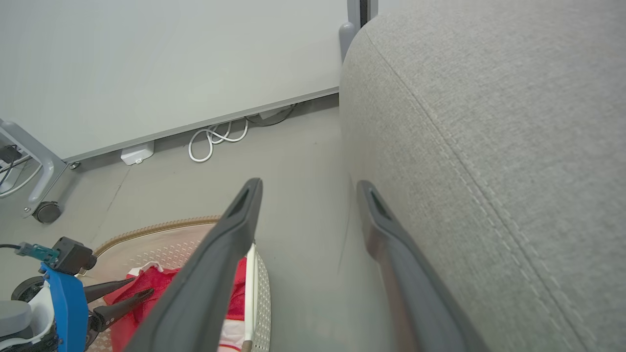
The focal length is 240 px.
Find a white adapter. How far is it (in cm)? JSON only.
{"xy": [136, 152], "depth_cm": 76.1}
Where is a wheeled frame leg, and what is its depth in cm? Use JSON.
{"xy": [46, 210], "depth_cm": 64.7}
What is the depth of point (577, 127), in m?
0.118
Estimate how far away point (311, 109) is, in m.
0.790
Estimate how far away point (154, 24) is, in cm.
51.6
